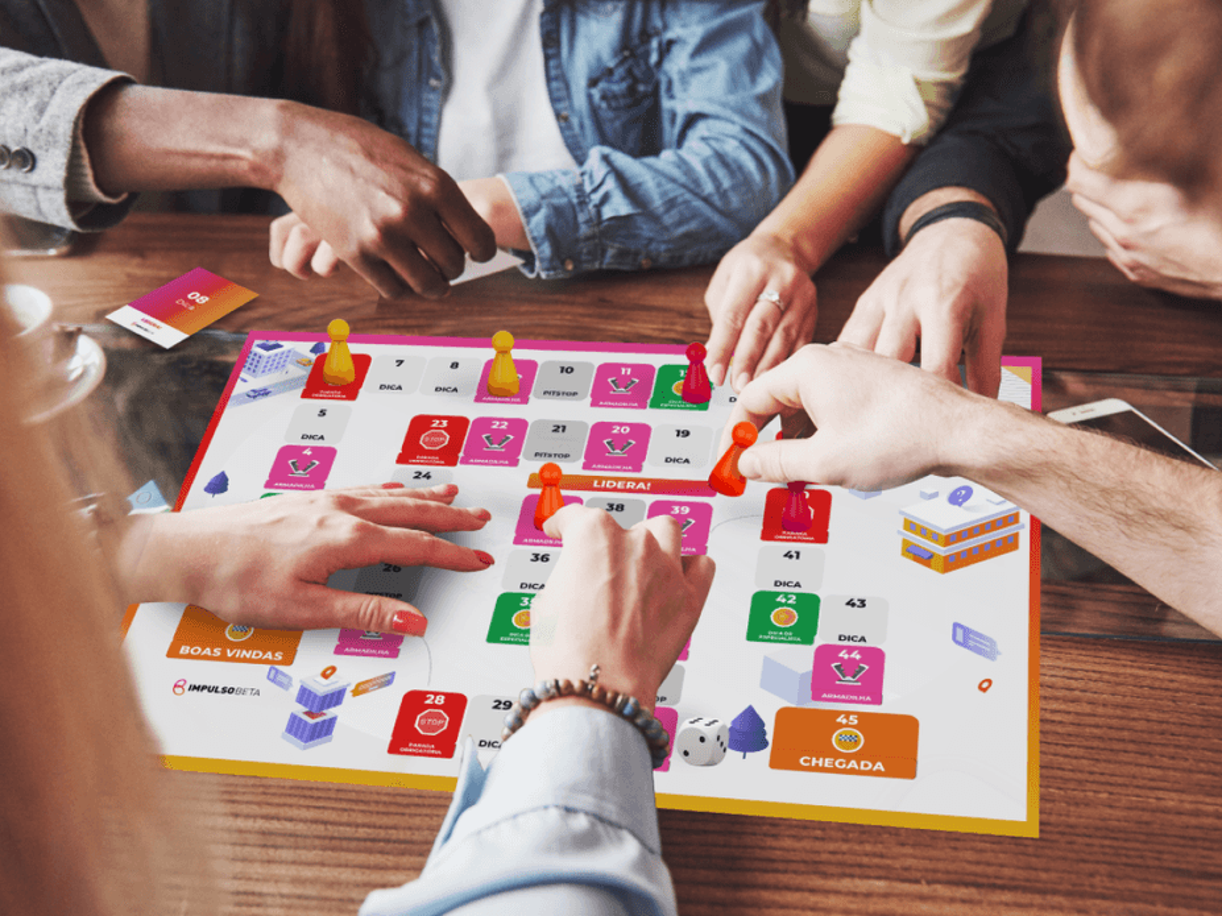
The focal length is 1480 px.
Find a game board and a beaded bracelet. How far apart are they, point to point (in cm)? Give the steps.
Game board: pixel (766, 657), depth: about 76.3 cm
Beaded bracelet: pixel (600, 697), depth: about 67.3 cm
Difference across the image: about 8.1 cm
Depth difference = 76.3 - 67.3 = 9.0 cm
Distance = sqrt(difference across the image^2 + depth difference^2) = sqrt(8.1^2 + 9.0^2) = 12.1 cm
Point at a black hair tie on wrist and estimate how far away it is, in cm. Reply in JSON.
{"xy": [962, 214], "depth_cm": 100.9}
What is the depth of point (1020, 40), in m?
1.158
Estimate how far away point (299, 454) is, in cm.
88.5
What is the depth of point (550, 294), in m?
1.010
